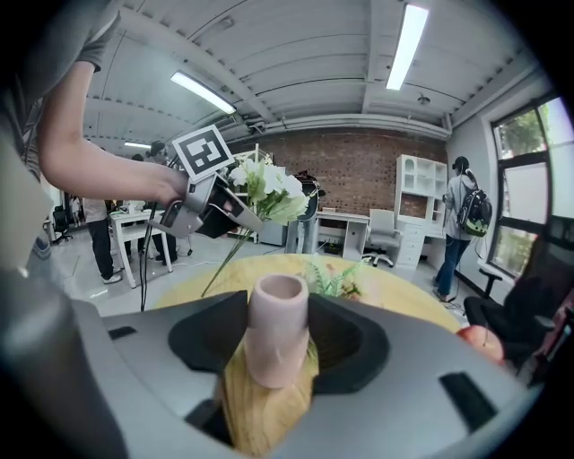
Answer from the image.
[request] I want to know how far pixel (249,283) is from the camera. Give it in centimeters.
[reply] Close to 30.6 centimeters.
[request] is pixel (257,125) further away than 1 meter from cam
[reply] yep
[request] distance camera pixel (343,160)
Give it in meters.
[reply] 2.322 meters from the camera.
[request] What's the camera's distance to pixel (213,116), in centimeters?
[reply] Close to 224.4 centimeters.
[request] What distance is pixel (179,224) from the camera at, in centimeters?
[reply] It's 16.7 centimeters away.
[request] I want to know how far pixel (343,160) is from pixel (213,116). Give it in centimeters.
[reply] approx 287.3 centimeters
